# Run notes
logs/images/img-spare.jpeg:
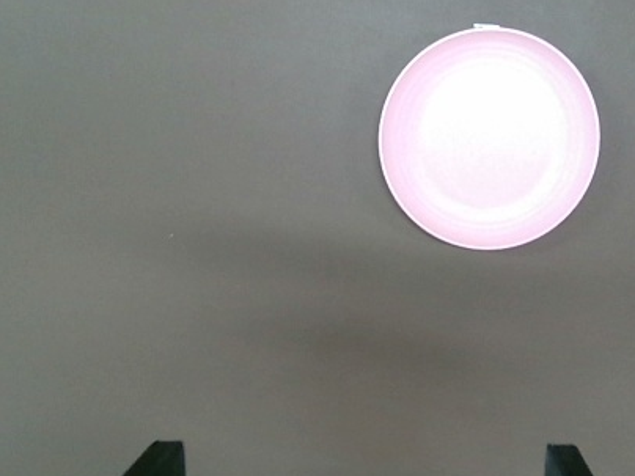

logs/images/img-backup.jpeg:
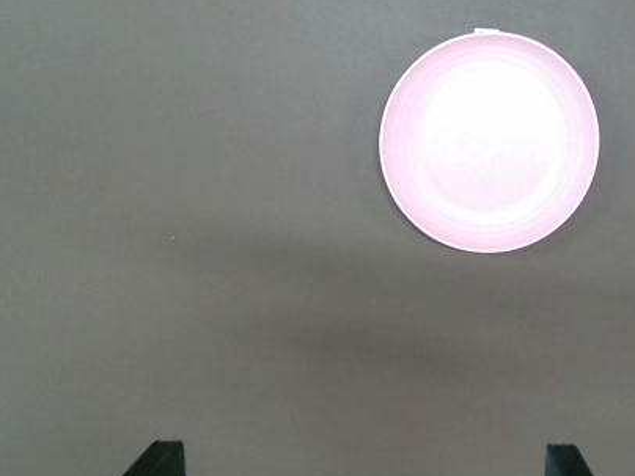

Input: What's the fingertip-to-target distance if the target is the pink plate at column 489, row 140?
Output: 0.435 m
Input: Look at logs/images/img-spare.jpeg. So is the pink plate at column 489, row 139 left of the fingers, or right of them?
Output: right
